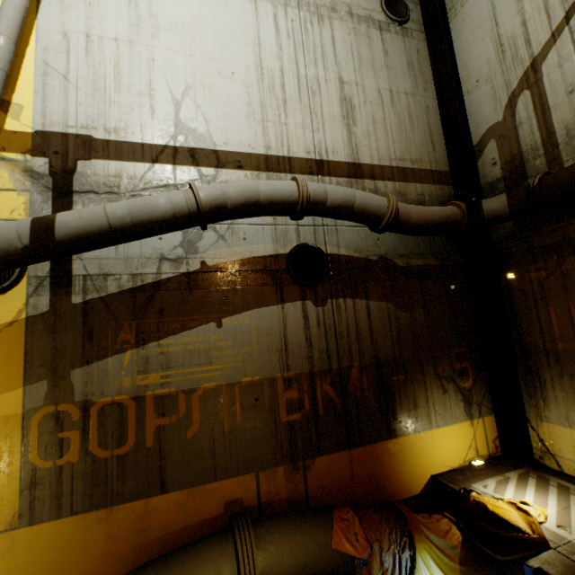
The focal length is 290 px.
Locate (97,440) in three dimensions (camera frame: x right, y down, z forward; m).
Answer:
(-2.63, 2.12, 3.99)

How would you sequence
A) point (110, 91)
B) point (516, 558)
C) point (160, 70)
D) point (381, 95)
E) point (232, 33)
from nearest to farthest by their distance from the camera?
1. point (516, 558)
2. point (110, 91)
3. point (160, 70)
4. point (232, 33)
5. point (381, 95)

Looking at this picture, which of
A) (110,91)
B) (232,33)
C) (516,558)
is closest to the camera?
(516,558)

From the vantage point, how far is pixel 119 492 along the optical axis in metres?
3.96

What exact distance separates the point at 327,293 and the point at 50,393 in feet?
14.5

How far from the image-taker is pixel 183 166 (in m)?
4.95

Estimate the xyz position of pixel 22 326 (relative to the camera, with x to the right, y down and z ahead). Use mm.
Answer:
(-3645, 537, 3947)

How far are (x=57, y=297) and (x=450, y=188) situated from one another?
7.91 meters

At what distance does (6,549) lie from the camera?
355cm

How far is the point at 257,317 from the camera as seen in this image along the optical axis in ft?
16.1

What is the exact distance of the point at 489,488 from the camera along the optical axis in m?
4.79

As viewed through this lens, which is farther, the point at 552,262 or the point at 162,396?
the point at 552,262

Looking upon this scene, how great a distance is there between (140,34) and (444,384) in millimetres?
8662

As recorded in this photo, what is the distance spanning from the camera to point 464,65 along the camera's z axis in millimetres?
6516

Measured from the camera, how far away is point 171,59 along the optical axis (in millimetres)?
5195

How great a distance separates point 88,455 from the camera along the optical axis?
3.93 m

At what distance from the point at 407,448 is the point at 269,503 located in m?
2.66

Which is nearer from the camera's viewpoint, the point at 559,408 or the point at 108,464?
the point at 108,464

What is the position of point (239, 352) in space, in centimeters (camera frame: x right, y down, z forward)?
(-79, 107, 472)

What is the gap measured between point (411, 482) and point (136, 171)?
7250 millimetres

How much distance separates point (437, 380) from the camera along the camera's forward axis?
18.8ft

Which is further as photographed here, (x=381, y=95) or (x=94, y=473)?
(x=381, y=95)

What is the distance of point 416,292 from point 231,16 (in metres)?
6.66
